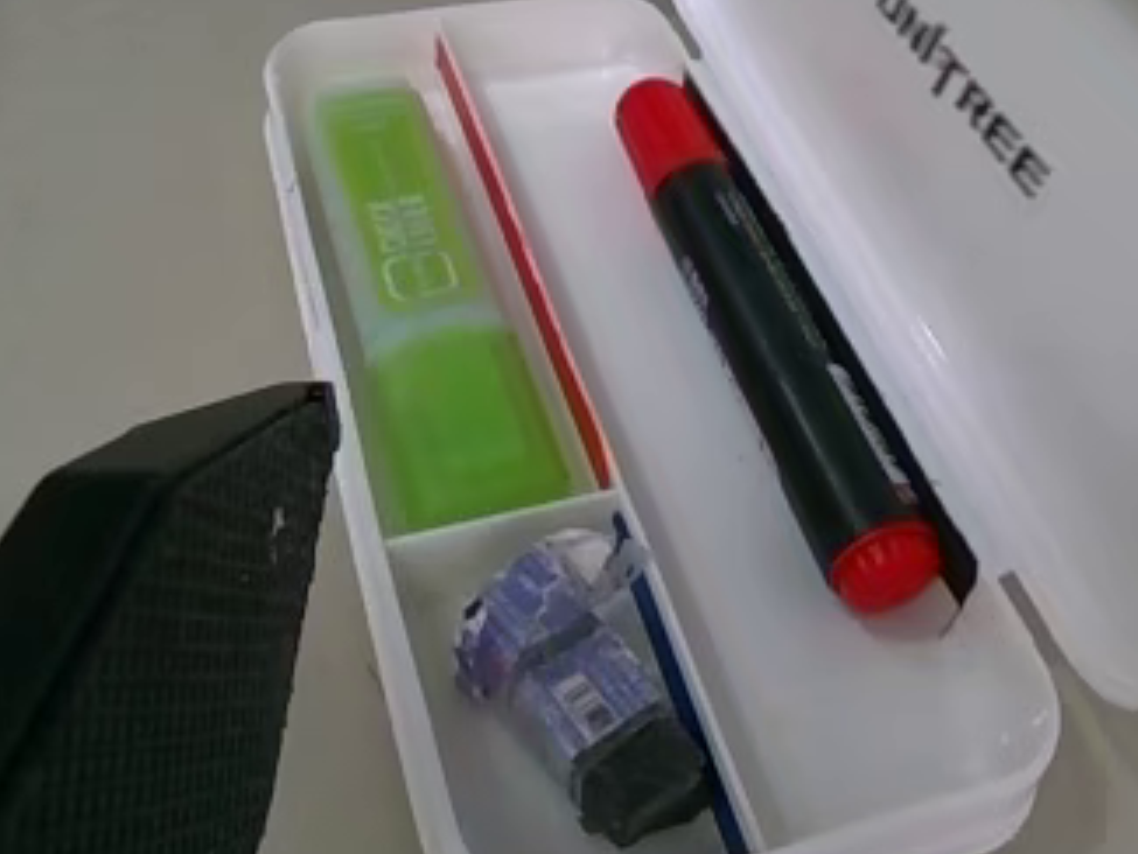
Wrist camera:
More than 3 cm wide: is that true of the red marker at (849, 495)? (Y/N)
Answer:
N.
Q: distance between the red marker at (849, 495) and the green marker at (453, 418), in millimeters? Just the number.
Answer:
66
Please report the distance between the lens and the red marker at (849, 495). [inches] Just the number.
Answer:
9
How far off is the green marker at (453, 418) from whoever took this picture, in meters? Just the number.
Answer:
0.23
